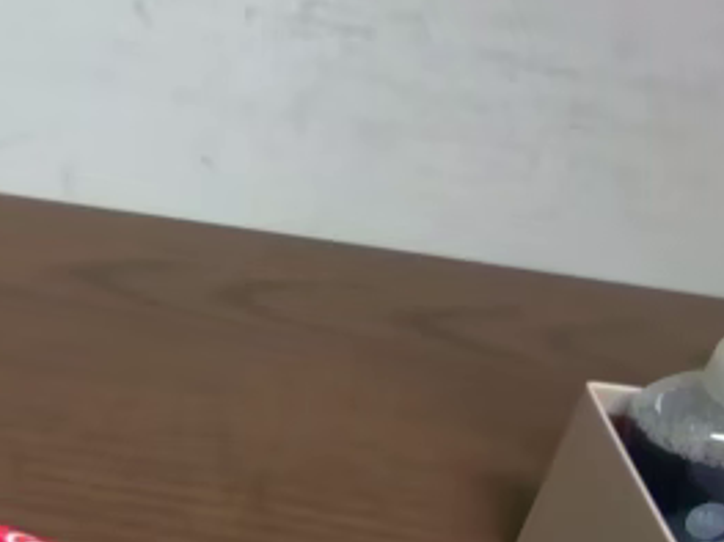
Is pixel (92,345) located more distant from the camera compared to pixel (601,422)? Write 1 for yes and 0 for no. 1
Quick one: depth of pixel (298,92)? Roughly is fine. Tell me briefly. 58 cm.
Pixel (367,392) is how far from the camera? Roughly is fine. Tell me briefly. I'd estimate 47 cm.
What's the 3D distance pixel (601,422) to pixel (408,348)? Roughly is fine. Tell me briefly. 21 cm or so.
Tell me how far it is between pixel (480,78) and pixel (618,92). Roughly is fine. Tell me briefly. Looks like 9 cm.
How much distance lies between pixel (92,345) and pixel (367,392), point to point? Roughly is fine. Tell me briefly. Around 14 cm, point to point.
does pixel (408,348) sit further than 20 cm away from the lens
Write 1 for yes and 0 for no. 1
